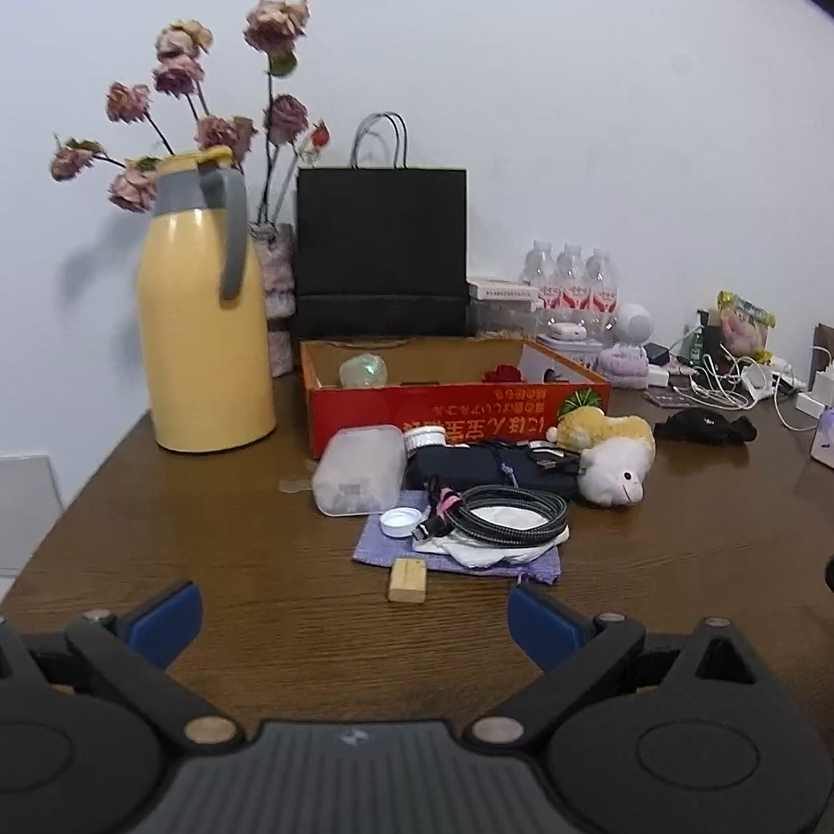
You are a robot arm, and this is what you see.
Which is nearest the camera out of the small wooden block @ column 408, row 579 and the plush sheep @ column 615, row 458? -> The small wooden block.
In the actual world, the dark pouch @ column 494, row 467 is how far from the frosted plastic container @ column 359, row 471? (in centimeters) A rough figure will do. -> 11 centimeters.
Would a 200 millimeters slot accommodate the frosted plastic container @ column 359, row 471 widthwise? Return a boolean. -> True
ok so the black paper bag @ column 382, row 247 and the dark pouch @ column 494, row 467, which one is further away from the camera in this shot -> The black paper bag.
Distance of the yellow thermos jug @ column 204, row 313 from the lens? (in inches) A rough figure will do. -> 17 inches.
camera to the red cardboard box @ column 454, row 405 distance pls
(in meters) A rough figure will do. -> 0.47 meters.
